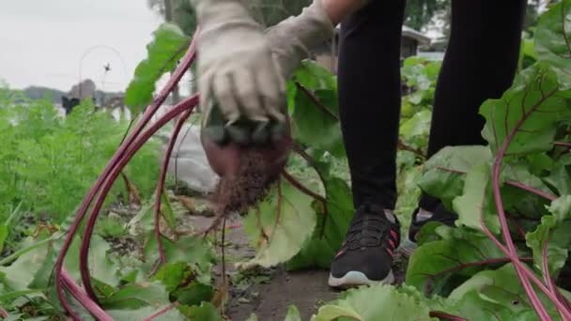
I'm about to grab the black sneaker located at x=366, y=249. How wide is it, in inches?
approx. 3.4 in
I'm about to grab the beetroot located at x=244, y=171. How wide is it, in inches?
approx. 3.8 in
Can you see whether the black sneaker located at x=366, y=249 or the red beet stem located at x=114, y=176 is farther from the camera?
the black sneaker
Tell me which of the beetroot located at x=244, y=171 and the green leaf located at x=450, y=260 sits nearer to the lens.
the beetroot
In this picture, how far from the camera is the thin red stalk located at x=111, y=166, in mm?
approx. 1314 mm
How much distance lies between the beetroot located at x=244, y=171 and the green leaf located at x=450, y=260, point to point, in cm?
approx. 45.3 cm
